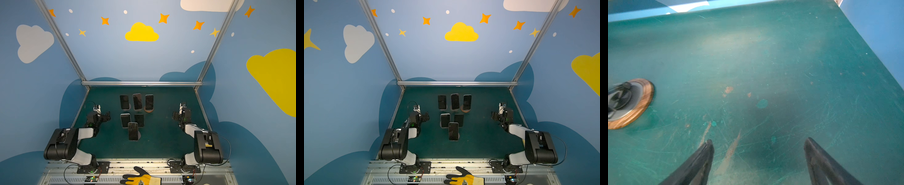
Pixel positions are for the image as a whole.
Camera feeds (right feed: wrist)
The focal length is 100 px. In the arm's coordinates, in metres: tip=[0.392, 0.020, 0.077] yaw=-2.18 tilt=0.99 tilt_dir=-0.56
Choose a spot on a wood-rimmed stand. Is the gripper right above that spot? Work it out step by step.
Wood-rimmed stand: pixel (644, 102)
Spot straight below the gripper: (758, 145)
Offset right in the image: about -0.209 m
Offset up in the image: about 0.066 m
Image right, in the arm's axes = (cos(yaw), sin(yaw)) = (cos(-2.18), sin(-2.18)) = (-0.572, -0.820)
Image up, in the arm's axes = (-sin(yaw), cos(yaw)) = (0.820, -0.572)
Move = offset right * image right + offset up * image up = -0.209 * (-0.572, -0.820) + 0.066 * (0.820, -0.572) = (0.174, 0.134) m
New position = tip + move = (0.392, 0.020) + (0.174, 0.134) = (0.566, 0.154) m
Distance to move = sqrt(0.174^2 + 0.134^2) = 0.220 m
Lined up (within 0.02 m)? 0.220 >= 0.02, so no
